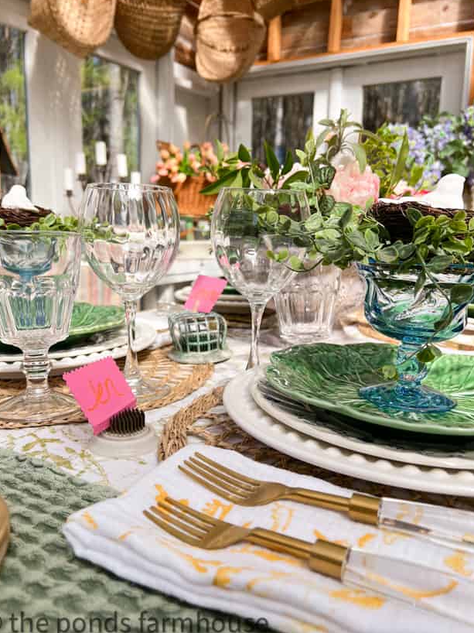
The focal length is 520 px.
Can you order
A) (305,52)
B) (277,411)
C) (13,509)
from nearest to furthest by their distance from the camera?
(13,509) < (277,411) < (305,52)

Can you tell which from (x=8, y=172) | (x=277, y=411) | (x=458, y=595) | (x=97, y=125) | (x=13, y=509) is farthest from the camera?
(x=97, y=125)

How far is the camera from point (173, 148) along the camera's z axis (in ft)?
8.38

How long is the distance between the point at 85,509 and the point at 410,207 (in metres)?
0.36

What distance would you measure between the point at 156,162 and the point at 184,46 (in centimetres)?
84

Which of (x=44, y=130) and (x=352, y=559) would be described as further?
(x=44, y=130)

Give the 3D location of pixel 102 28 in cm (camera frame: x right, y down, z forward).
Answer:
(-53, -113, 209)

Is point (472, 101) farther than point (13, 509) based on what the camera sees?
Yes

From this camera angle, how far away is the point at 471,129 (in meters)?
2.85

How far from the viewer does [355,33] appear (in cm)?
334

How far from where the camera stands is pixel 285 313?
3.03ft

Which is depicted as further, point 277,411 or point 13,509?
point 277,411

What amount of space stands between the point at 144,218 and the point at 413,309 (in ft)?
1.08

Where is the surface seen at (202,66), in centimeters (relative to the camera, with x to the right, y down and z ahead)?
(-19, -139, 294)

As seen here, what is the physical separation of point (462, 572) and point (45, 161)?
2.72 metres

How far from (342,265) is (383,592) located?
320mm

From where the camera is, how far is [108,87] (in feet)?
9.78

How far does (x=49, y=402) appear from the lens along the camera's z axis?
607 mm

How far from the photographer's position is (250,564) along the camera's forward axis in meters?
0.29

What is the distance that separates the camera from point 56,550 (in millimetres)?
335

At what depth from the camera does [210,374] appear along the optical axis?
0.75 m

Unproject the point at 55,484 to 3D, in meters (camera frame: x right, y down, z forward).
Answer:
(-0.15, 0.13, 0.42)

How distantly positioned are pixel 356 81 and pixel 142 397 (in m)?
3.36
